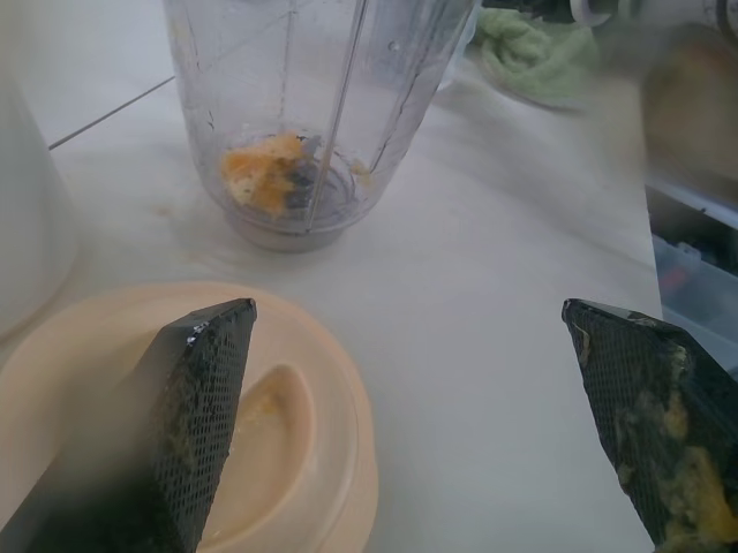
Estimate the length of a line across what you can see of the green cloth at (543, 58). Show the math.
True span ≈ 11.9 cm
Opposite edges: (480, 45), (590, 69)
Span in the image = √((590 − 480)² + (69 − 45)²) = 113 px
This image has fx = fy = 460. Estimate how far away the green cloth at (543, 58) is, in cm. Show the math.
Distance = focal length × true span / span in the image = 460 × 11.9 / 113 = 48.4 cm
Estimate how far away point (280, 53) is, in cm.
14.9
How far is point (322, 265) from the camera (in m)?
0.241
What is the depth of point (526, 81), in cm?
45.5
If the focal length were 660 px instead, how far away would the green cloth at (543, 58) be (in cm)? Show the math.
Distance = focal length × true span / span in the image = 660 × 11.9 / 113 = 69.5 cm
